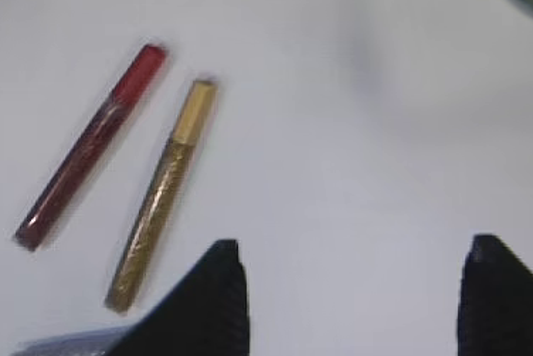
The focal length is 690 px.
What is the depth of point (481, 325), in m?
0.104
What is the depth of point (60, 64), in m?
0.379
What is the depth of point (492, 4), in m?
0.332
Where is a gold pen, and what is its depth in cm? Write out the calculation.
Pixel: (176, 158)
Endpoints: (115, 309), (208, 79)
Apparent size = √((208 - 115)² + (309 - 79)²) = 248 px
True size ≈ 13.2 cm
Depth = focal length × true size / apparent size = 690 × 13.2 / 248 = 36.7 cm
